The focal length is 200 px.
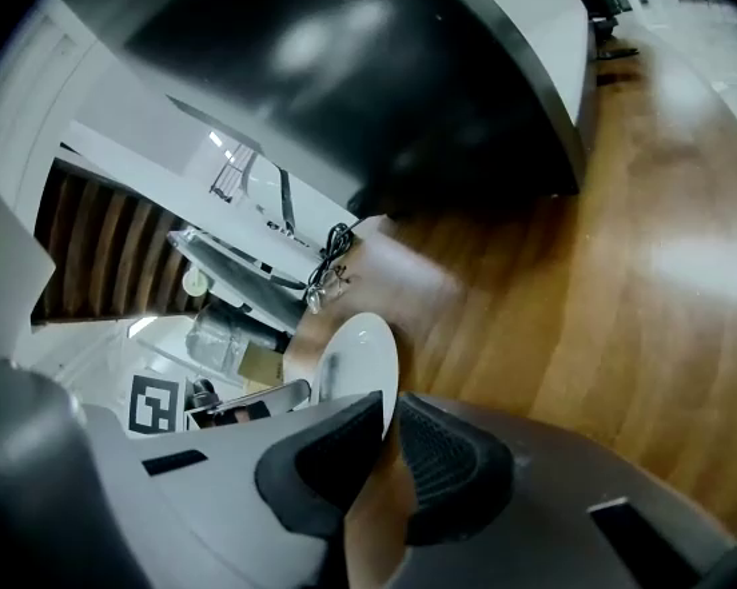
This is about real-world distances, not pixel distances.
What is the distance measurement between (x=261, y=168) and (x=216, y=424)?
4.640 ft

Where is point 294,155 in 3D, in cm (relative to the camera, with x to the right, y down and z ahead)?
(-10.1, -18.3, 23.0)

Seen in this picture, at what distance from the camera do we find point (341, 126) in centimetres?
13.3

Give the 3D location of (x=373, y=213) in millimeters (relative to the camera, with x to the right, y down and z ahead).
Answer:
(6, -132, 312)

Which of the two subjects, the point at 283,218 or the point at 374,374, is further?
the point at 283,218

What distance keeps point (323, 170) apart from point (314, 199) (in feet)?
3.67

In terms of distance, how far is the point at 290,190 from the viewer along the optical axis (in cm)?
117.5

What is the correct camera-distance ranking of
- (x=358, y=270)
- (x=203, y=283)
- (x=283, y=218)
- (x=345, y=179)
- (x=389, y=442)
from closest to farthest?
(x=389, y=442)
(x=345, y=179)
(x=358, y=270)
(x=203, y=283)
(x=283, y=218)

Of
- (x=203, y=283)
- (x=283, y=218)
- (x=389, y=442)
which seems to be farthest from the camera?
(x=283, y=218)

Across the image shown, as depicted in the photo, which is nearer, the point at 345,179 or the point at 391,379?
the point at 391,379

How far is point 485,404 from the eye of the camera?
0.295 ft

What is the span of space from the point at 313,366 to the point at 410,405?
0.840 feet

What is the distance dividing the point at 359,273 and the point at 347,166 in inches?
6.30

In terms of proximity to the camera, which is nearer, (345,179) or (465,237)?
(465,237)

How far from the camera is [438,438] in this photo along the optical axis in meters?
0.07

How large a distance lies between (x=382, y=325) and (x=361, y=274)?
148mm

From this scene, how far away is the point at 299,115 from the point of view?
0.14 meters

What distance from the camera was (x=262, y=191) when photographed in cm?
118.2

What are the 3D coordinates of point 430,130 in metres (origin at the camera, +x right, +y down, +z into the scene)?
(0.035, -0.099, 0.097)

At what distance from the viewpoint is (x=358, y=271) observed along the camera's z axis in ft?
1.06

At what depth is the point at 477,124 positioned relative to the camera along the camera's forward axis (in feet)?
0.25

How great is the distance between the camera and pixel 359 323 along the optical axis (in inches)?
7.87

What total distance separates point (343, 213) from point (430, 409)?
1.35 metres
